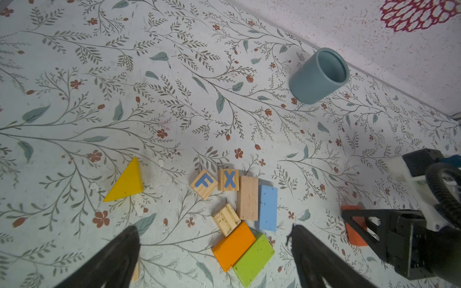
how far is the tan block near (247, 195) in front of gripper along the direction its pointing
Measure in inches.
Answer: 5 in.
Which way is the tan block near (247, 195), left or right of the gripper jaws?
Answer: Right.
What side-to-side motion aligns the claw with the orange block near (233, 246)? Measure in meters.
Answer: 0.02 m to the right.
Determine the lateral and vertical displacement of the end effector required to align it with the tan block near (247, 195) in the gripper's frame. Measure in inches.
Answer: 2 in to the right and 4 in down.
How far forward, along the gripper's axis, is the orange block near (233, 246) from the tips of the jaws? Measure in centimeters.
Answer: 8 cm.
